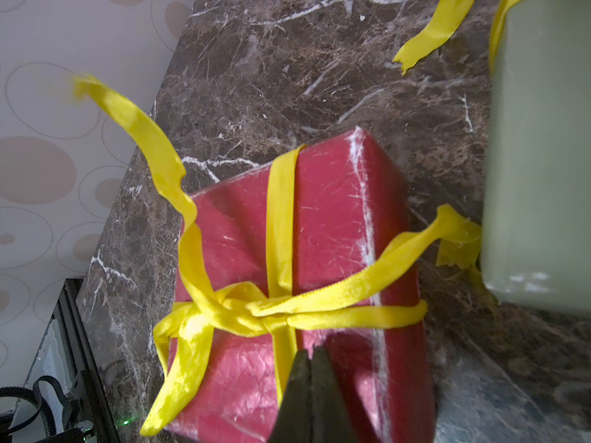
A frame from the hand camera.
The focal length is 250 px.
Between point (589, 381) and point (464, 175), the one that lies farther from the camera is point (464, 175).
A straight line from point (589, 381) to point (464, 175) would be 104 mm long.
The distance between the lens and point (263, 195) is 130 mm.
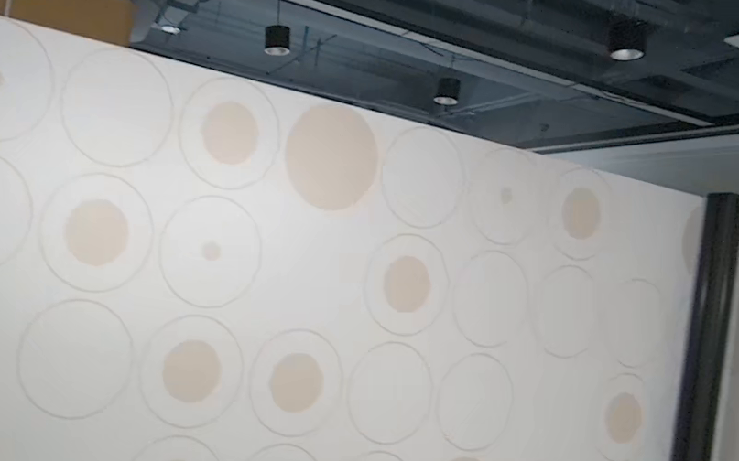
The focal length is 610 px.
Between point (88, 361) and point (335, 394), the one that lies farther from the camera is point (335, 394).
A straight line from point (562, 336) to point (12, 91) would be 664 mm long.
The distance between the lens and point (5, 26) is 489 mm.
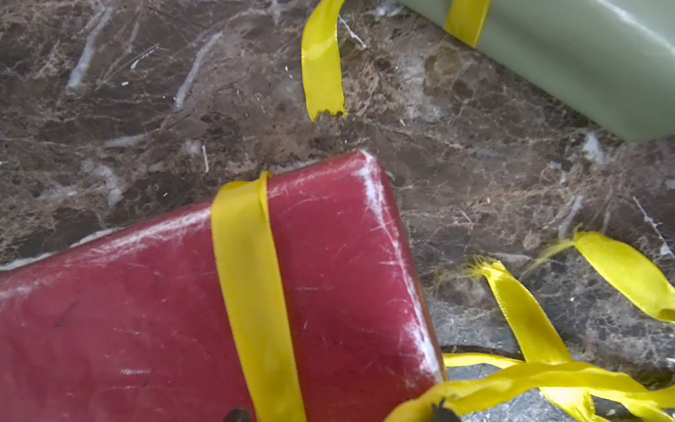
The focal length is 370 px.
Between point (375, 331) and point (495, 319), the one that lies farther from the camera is point (495, 319).
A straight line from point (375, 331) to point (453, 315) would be 90 mm long.
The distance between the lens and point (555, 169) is 183 mm.
